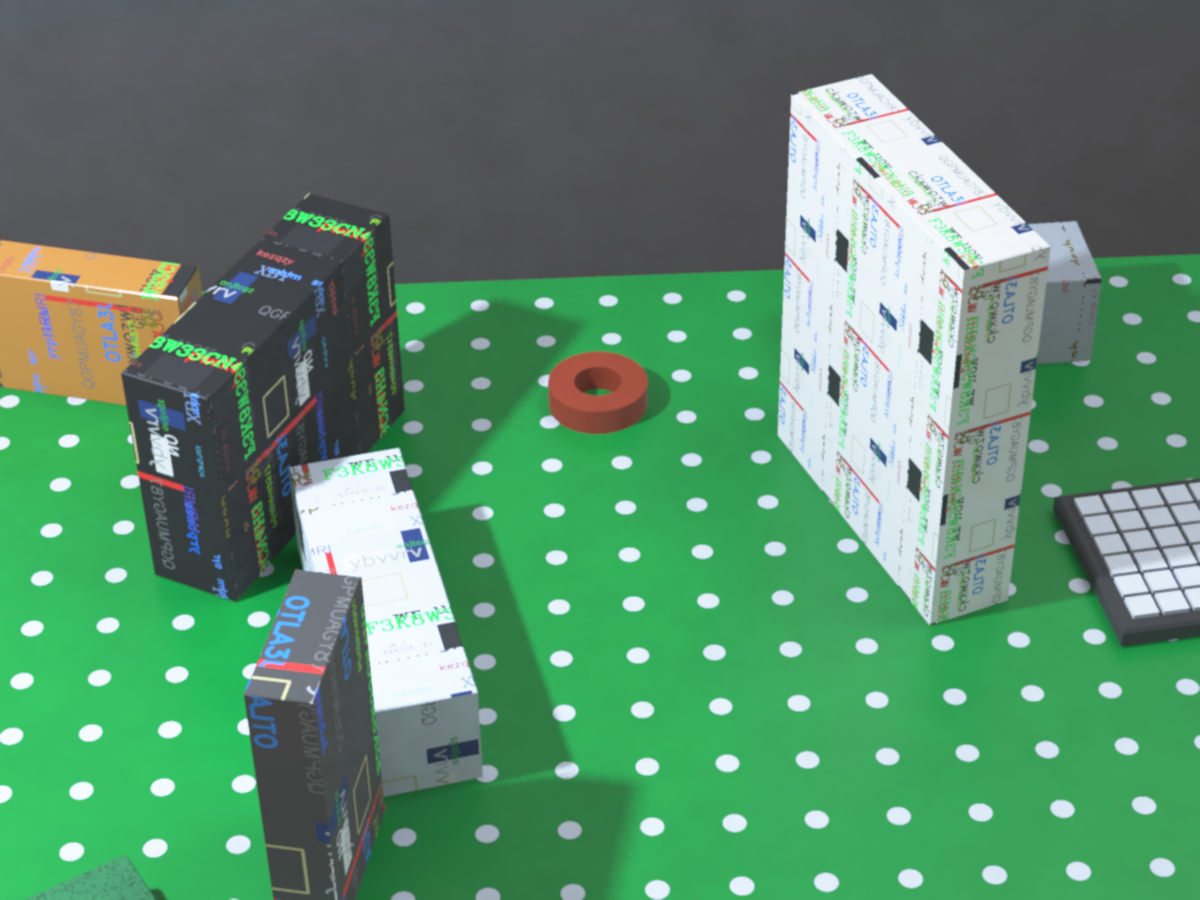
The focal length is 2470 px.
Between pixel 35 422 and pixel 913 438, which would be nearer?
pixel 913 438

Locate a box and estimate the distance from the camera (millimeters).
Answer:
(908, 343), 1424 millimeters

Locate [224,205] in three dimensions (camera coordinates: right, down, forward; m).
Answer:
(-0.306, -0.199, 2.016)

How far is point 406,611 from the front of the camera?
141.6 centimetres

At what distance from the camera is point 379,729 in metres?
1.363

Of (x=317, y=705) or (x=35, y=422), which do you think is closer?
(x=317, y=705)

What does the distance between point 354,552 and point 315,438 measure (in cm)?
13.1

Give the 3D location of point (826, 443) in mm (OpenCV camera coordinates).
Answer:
(144, -4, 1574)

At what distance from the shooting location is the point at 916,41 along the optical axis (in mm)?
1950

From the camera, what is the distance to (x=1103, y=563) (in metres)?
1.522

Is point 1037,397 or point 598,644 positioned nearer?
point 598,644

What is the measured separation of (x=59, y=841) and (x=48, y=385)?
1.362ft

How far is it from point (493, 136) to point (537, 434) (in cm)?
41.5

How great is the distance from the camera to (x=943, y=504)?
1.441 meters

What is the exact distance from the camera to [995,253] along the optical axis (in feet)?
4.421

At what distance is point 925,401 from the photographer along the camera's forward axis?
1424 millimetres

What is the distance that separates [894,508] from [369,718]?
1.202ft

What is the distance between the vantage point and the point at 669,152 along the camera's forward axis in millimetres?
2003
